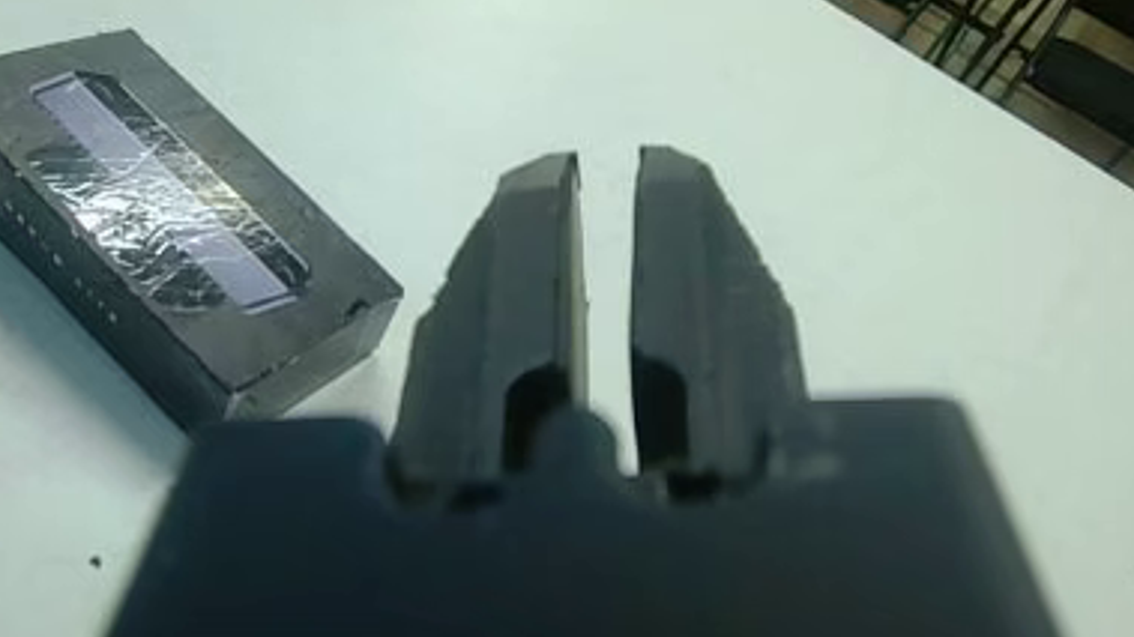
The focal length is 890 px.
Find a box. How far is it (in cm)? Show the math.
Location: (195, 261)
Edge pixels: (60, 301), (231, 130)
Apparent span = √((231 - 60)² + (301 - 130)²) = 242 px
Actual span ≈ 6.3 cm
Depth = focal length × actual span / apparent span = 890 × 6.3 / 242 = 23.2 cm
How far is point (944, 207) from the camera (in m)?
0.47
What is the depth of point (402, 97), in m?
0.35
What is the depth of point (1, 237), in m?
0.22
